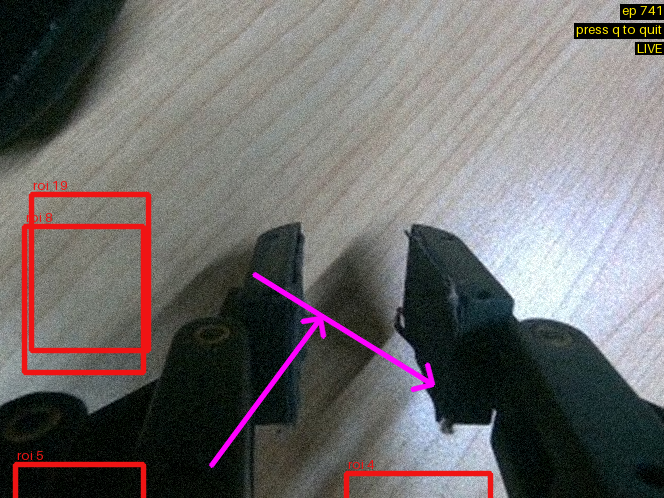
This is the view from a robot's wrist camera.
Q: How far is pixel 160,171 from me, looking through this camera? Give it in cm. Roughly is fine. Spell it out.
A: twelve centimetres
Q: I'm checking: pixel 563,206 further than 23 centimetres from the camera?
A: nope
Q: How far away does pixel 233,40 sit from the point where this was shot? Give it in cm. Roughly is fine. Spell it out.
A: thirteen centimetres
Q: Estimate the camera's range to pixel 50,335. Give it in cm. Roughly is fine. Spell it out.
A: eleven centimetres
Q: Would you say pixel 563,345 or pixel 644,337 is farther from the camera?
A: pixel 644,337
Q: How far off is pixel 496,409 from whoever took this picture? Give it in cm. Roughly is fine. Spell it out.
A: eight centimetres
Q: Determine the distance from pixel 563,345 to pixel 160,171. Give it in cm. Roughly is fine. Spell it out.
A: ten centimetres
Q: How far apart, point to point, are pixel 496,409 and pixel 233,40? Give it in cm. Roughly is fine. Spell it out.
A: twelve centimetres
